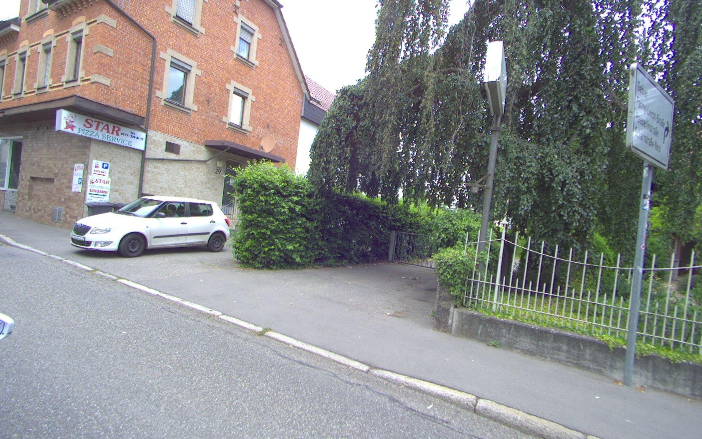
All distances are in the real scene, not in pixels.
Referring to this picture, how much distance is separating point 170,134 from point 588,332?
47.3 ft

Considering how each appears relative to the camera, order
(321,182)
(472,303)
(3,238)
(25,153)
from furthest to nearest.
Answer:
(25,153) > (3,238) > (321,182) > (472,303)

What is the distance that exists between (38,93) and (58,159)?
11.0 ft

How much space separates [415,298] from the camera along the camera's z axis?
7.92 metres

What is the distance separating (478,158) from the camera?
831cm

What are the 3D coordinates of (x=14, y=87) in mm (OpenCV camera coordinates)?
(-14323, -5754, 15269)

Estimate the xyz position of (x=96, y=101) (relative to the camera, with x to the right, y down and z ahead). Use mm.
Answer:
(-8243, -3965, 11626)

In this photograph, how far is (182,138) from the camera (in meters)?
14.2

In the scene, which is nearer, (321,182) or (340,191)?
(321,182)

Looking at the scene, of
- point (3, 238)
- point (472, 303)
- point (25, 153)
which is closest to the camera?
point (472, 303)

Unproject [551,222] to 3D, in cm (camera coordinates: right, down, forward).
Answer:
(430, -14, 781)

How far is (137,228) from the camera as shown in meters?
8.77

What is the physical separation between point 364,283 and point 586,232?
4.86 m

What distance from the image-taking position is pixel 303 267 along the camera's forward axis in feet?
32.3

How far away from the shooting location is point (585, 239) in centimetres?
747

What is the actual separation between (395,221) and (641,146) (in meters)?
11.3

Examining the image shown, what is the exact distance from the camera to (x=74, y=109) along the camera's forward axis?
36.5 feet

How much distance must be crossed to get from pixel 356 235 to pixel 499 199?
18.1 ft

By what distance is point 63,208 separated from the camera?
12.3m

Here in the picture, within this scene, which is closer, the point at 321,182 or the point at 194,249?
the point at 321,182

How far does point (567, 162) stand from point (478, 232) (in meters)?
2.69

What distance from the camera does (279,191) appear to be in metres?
9.16

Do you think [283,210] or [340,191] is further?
[340,191]
